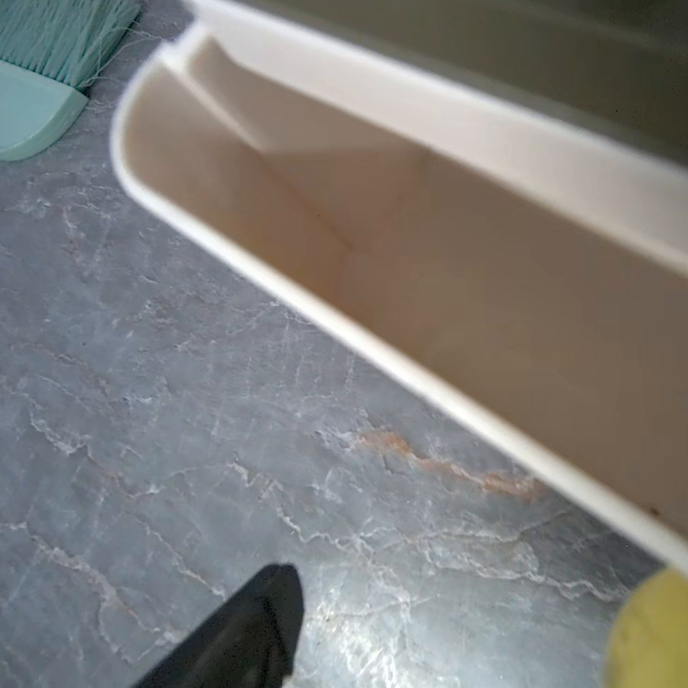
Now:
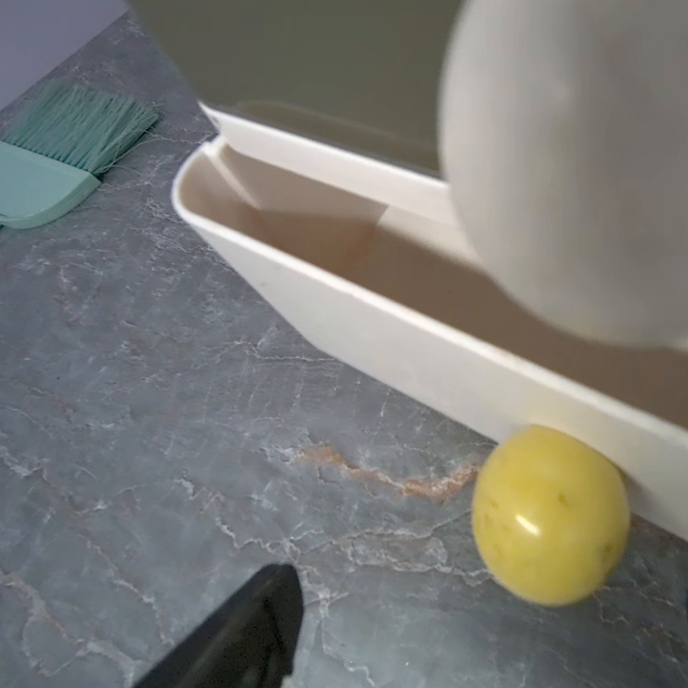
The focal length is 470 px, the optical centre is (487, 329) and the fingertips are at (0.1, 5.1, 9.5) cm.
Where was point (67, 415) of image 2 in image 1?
[101, 387]
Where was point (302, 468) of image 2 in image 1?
[365, 456]
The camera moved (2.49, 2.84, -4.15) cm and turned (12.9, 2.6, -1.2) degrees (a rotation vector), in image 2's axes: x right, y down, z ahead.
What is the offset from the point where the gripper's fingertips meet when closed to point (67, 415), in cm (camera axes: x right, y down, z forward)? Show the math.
In image 1: (101, 387)
Lens distortion: small
Corrected for the turn = (101, 387) rotated by (-12.9, -2.6, 1.2) degrees = (38, 495)
Parallax in y = 495 - 415 = 80 px
Pixels from centre = 495 - 329 = 166 px
Depth = (focal length * move down - pixels from centre * move ahead) / parallax = (470 * 2.84 - 166 * (-4.15)) / 80 = (1334.8 - (-688.9)) / 80 = 2023.7 / 80 = 25.3 cm
Right of the camera ~ -22.7 cm
Down from the camera ~ 4.3 cm
Offset = (right, down, depth) - fingertips = (-22.7, 4.3, 25.3) - (0.1, 5.1, 9.5) = (-22.8, -0.8, 15.8) cm
Between the fingers? no
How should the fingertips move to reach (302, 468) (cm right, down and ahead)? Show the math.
In image 1: (365, 456)
Lens distortion: small
Corrected for the turn = (365, 456) rotated by (-12.9, -2.6, 1.2) degrees = (325, 579)
Parallax in y = 579 - 468 = 111 px
Pixels from centre = 579 - 329 = 250 px
Depth = (focal length * move down - pixels from centre * move ahead) / parallax = (470 * 2.84 - 250 * (-4.15)) / 111 = (1334.8 - (-1037.5)) / 111 = 2372.3 / 111 = 21.4 cm
Right of the camera ~ -8.4 cm
Down from the camera ~ 5.9 cm
Offset = (right, down, depth) - fingertips = (-8.4, 5.9, 21.4) - (0.1, 5.1, 9.5) = (-8.5, 0.8, 11.9) cm
Between the fingers? no
